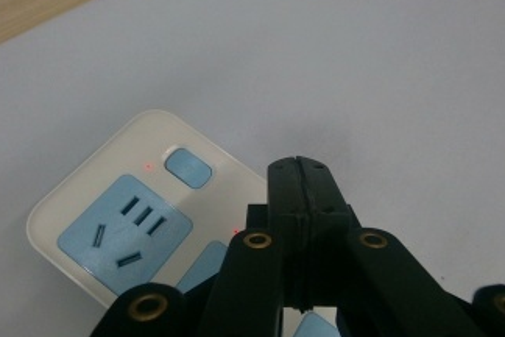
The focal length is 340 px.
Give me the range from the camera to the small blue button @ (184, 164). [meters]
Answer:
around 0.136 meters
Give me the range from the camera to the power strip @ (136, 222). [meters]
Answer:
around 0.122 meters
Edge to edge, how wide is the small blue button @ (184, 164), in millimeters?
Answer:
around 10 millimeters
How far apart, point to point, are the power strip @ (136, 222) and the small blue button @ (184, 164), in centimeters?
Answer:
around 2.9 centimeters
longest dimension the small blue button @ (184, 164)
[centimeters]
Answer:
around 1.8 centimeters
